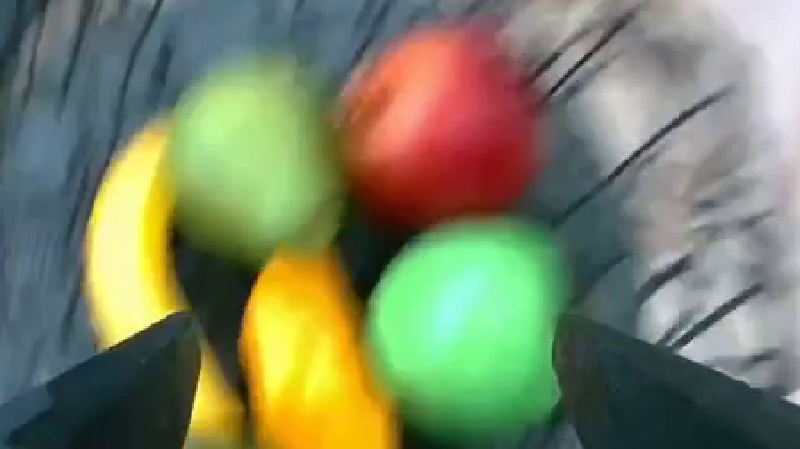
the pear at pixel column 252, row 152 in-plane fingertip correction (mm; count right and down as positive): [-38, -13]
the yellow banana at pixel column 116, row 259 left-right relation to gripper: left
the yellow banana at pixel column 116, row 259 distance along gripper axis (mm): 123
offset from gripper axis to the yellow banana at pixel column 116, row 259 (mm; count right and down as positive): [-97, 34]
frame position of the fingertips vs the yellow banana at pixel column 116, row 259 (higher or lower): lower
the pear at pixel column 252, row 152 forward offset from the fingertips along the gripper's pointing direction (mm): 108
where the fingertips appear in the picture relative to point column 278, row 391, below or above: above
